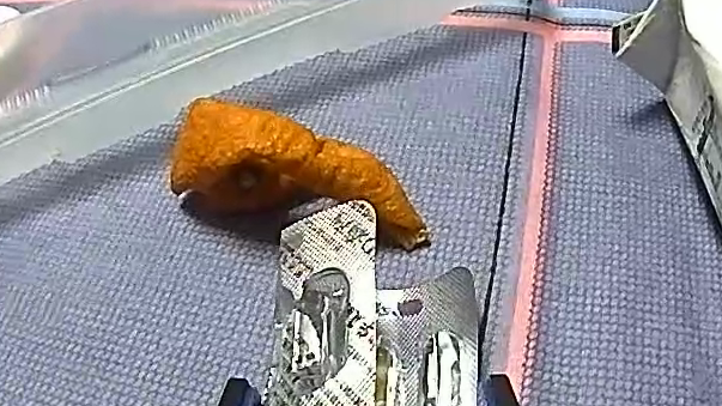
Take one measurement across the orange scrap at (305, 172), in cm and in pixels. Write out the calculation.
Physical span ≈ 4.8 cm
Opposite edges: (174, 148), (403, 190)
Span in the image = √((403 - 174)² + (190 - 148)²) = 233 px
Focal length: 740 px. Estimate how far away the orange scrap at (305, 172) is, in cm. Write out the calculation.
Depth = focal length · physical span / span in the image = 740 · 4.8 / 233 = 15.2 cm
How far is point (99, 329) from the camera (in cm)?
14.3
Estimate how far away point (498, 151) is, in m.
0.17
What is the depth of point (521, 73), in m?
0.19
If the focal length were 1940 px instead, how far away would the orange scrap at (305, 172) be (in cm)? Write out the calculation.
Depth = focal length · physical span / span in the image = 1940 · 4.8 / 233 = 40.0 cm
